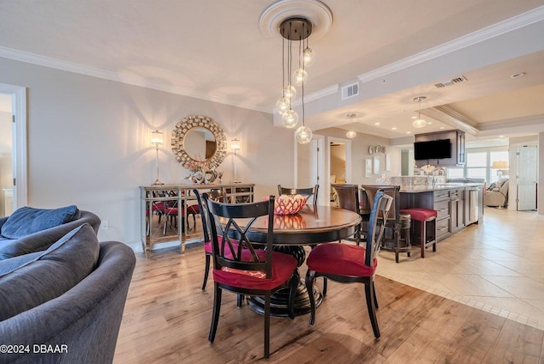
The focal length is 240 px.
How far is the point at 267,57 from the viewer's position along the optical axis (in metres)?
2.89

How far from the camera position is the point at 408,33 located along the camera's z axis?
7.84 ft

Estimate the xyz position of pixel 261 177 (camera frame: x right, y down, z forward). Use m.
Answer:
(-0.20, -0.09, 4.78)

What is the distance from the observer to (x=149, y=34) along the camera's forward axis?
2.44 m

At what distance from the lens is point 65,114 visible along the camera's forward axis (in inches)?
120

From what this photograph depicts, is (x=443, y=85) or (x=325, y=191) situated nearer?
(x=443, y=85)

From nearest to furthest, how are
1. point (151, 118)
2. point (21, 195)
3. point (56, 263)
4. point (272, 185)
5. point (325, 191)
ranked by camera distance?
point (56, 263), point (21, 195), point (151, 118), point (272, 185), point (325, 191)

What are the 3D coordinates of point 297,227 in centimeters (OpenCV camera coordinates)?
(17, 30, 159)

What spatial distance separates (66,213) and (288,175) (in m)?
3.88

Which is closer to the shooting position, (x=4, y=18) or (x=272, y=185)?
(x=4, y=18)

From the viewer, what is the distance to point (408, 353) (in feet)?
4.89

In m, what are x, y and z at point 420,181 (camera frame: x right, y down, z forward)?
(2.79, -0.01, 4.54)

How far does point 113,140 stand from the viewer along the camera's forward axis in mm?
3361

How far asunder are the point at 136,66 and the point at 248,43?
1599 mm

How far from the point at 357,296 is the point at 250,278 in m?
1.23

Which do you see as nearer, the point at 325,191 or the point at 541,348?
the point at 541,348

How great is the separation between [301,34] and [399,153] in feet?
26.4

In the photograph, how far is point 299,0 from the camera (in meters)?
1.93

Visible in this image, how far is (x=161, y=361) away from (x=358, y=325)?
134 cm

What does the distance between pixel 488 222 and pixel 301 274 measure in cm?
554

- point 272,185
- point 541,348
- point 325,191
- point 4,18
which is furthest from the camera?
point 325,191

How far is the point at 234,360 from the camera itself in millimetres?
1447

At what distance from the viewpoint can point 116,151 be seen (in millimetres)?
3386
